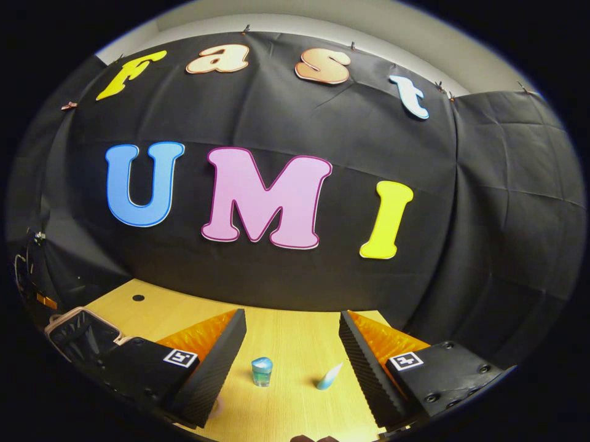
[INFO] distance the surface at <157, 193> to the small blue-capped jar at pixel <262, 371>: 631 mm
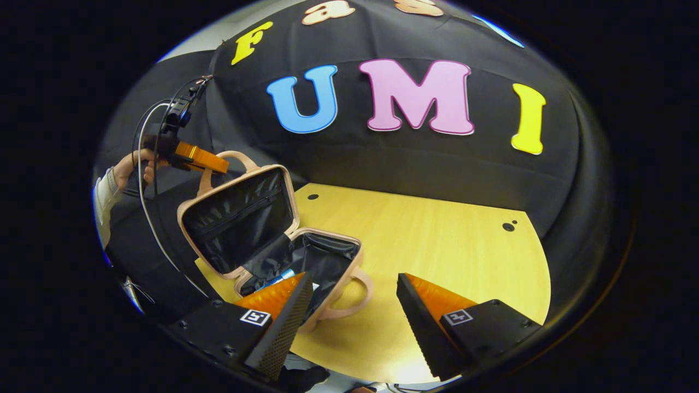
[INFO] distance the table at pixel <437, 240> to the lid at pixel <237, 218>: 584 mm
